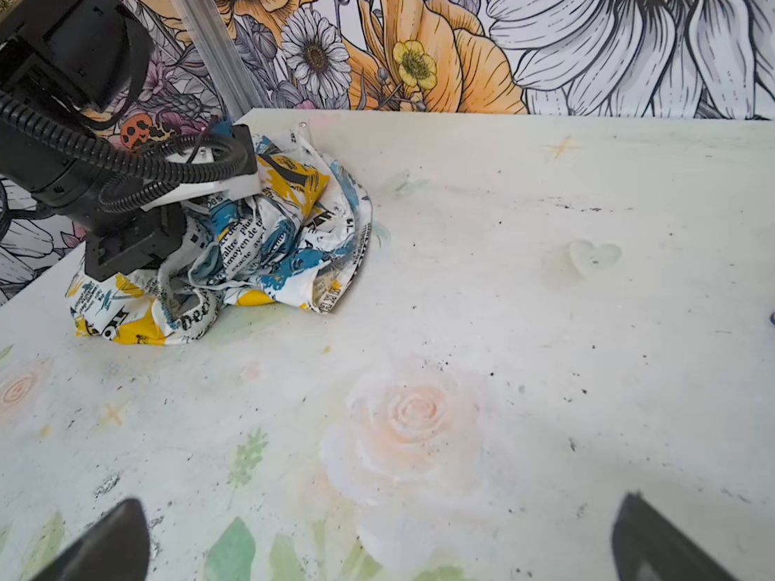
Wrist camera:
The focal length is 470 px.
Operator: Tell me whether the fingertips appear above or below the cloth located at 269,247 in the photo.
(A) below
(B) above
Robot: A
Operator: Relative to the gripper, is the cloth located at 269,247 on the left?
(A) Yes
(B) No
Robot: A
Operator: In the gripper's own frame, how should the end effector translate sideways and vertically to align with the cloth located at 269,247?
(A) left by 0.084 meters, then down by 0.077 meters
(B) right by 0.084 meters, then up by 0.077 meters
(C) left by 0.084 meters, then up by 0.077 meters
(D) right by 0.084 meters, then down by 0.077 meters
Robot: A
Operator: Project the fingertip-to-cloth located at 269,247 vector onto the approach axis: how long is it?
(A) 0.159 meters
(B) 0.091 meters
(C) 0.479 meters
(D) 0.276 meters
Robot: D
